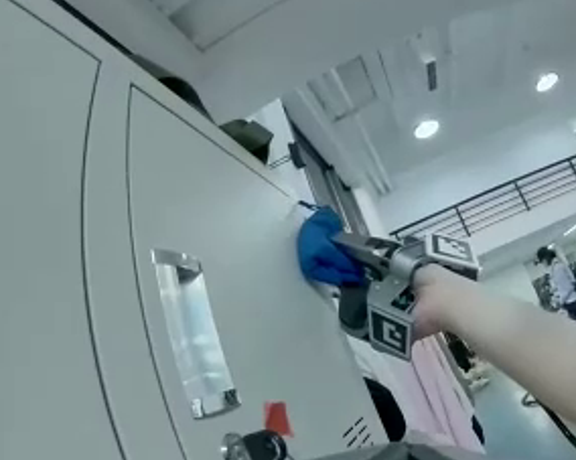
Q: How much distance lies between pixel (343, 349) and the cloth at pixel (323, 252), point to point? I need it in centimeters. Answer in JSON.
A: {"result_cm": 12.9}
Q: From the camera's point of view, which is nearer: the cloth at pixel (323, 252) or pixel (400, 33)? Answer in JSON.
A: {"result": "cloth at pixel (323, 252)"}
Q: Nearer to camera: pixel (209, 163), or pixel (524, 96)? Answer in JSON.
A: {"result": "pixel (209, 163)"}
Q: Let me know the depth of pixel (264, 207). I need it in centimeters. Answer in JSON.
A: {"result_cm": 38.5}
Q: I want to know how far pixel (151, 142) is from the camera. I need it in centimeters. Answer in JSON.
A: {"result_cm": 25.2}
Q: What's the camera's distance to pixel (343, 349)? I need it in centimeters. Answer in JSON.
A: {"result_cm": 37.3}
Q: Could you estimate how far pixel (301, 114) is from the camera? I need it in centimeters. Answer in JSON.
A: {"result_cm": 419.0}
